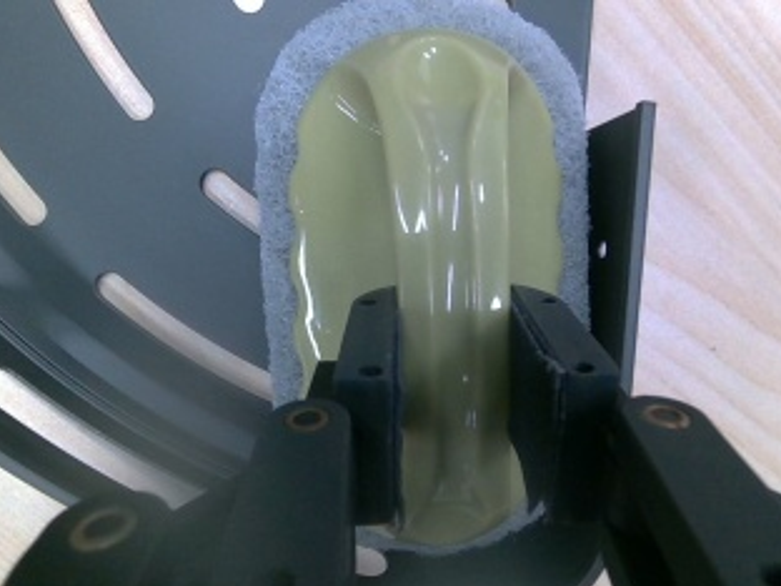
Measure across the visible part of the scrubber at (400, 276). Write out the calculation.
Actual size ~ 7.1 cm
Edges: (264, 276), (584, 276)
Size in pixels = 584 - 264 = 320 px
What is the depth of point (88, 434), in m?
0.15
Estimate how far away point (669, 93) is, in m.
0.15
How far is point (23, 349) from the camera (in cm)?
14.7
